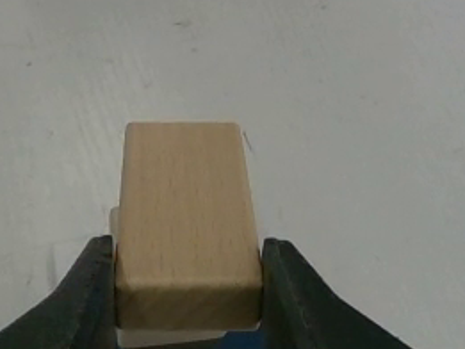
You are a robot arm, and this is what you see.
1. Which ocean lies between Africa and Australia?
The Indian Ocean lies between Africa and Australia.
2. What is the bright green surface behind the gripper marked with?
The surface is whitish-grey, not green; it has small scuffs.
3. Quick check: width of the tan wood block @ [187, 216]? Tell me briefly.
Probably around 28 mm.
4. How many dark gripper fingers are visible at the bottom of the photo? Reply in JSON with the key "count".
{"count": 2}
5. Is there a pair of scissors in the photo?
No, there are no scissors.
